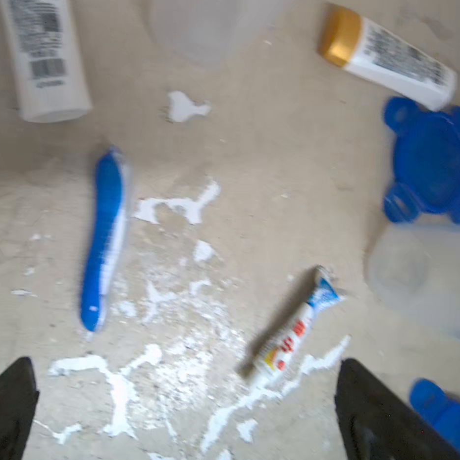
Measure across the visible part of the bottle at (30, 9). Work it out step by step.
Real size ≈ 3.7 cm
Endpoints: (2, 15), (69, 2)
Size in pixels = sqrt((69 - 2)^2 + (15 - 2)^2) = 68 px
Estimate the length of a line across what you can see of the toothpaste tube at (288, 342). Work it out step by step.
Real size ≈ 8.7 cm
Endpoints: (258, 387), (329, 283)
Size in pixels = sqrt((329 - 258)^2 + (387 - 283)^2) = 126 px
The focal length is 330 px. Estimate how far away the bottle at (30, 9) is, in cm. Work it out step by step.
Distance from the camera = focal length * real size / size in pixels = 330 * 3.7 / 68 = 18.0 cm
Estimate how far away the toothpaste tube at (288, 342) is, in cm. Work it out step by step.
Distance from the camera = focal length * real size / size in pixels = 330 * 8.7 / 126 = 22.8 cm
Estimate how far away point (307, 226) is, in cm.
26.2
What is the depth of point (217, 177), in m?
0.242
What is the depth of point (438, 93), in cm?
27.3
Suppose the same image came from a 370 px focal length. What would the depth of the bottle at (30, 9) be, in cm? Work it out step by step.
Distance from the camera = focal length * real size / size in pixels = 370 * 3.7 / 68 = 20.1 cm
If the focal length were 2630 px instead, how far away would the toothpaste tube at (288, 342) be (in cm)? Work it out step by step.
Distance from the camera = focal length * real size / size in pixels = 2630 * 8.7 / 126 = 181.6 cm
